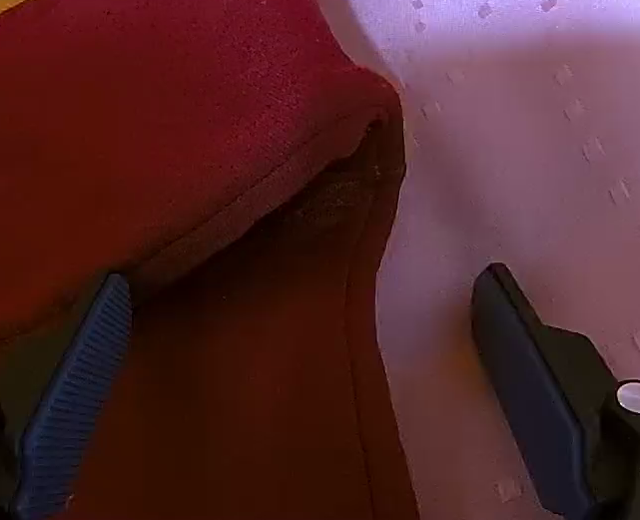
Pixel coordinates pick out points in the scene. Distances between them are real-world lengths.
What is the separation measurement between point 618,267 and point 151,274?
9.7cm

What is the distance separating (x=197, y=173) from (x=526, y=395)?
3.28 inches

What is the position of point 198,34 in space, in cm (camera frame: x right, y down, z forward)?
(-3.4, -6.2, 16.1)

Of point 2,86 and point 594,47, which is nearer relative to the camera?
point 594,47

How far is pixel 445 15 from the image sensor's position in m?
0.15

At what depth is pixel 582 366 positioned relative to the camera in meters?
0.09

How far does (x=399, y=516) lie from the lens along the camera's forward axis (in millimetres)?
101

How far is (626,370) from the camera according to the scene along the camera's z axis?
97mm

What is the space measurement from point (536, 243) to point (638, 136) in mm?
32

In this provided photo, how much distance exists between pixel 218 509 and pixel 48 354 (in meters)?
0.04

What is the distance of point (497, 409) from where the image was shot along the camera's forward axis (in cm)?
10.4

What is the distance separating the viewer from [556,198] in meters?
0.12

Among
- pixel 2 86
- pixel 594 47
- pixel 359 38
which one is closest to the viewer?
pixel 594 47

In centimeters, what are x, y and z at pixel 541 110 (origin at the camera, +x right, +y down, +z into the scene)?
(4.9, -3.1, 12.7)

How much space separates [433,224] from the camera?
0.419ft

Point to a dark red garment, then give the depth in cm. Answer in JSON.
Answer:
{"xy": [124, 97], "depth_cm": 16.1}

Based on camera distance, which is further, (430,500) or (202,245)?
(202,245)

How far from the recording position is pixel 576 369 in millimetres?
87
